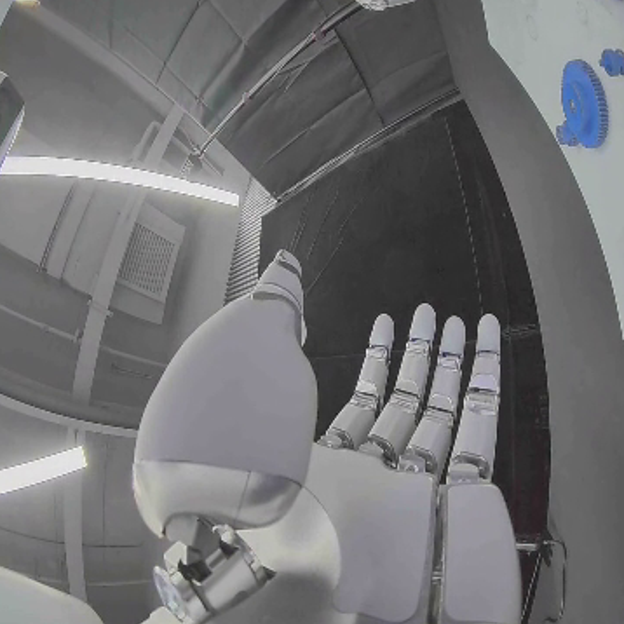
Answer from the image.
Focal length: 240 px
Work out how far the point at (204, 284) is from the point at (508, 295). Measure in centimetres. Roughly 239 cm.
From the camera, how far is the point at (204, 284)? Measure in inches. Roughly 89 in.
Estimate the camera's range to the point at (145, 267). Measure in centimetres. Roughly 200 cm.
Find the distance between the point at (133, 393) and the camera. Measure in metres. Roughly 1.92 m.
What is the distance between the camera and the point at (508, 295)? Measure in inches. Roughly 24 in.
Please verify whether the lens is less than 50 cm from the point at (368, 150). No.
